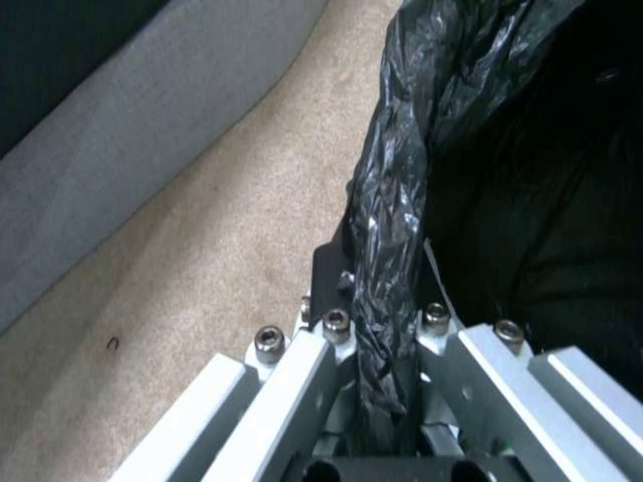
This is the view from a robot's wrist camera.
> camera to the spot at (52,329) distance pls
44.8 centimetres.
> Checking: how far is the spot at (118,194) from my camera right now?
Maybe 47.4 centimetres.
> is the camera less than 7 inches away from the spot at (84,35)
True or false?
False
